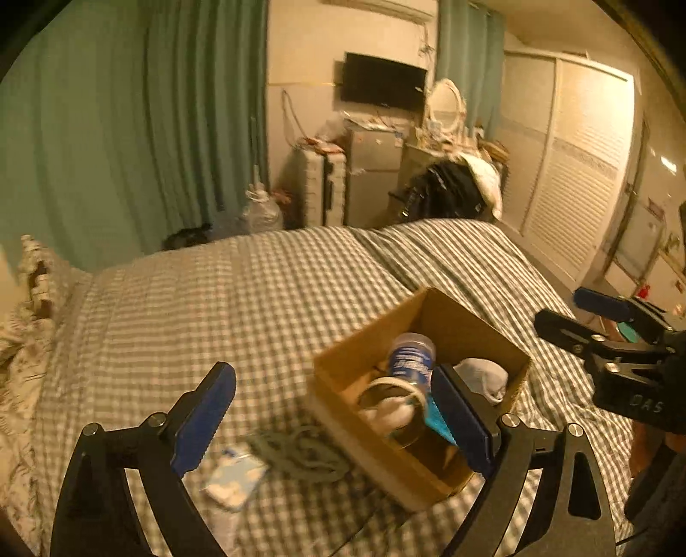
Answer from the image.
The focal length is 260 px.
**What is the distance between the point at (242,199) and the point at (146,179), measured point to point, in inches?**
31.7 inches

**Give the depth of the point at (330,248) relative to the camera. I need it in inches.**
21.2 inches

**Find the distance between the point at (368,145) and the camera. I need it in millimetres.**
1554 millimetres

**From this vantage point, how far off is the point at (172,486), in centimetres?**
4.5 centimetres

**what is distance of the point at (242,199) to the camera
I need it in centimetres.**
193.9 centimetres

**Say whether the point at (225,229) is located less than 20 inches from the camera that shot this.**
no

